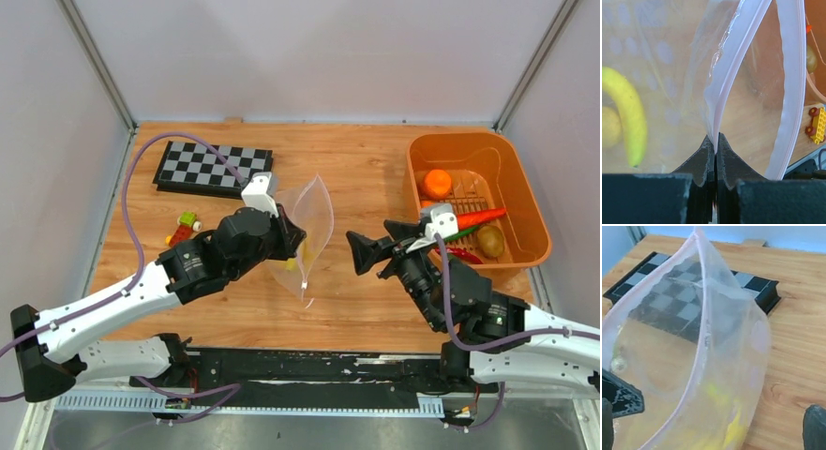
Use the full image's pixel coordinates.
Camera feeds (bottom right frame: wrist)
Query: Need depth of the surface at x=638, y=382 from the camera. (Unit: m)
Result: 0.272 metres
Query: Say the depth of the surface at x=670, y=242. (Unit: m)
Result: 0.947 metres
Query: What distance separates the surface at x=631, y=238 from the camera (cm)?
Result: 102.0 centimetres
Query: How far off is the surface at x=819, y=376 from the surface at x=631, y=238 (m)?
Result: 0.671 metres
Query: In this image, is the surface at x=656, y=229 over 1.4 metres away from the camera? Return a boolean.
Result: false
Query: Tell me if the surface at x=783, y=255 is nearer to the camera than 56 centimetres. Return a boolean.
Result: false
